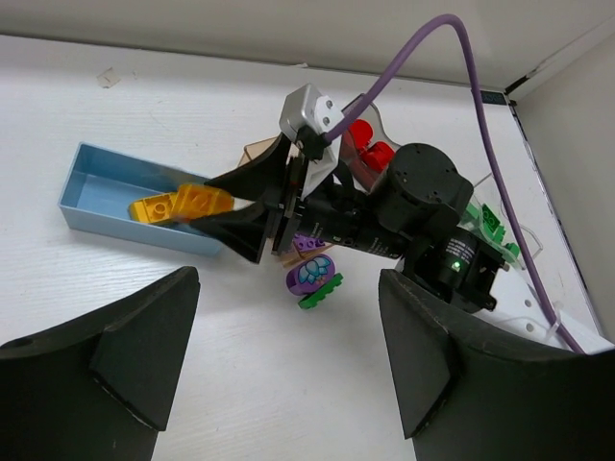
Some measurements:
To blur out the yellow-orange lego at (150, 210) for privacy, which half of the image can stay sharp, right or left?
Right.
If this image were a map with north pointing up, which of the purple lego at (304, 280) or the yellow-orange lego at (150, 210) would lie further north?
The yellow-orange lego.
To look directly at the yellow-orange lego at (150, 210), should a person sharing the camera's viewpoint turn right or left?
Left.
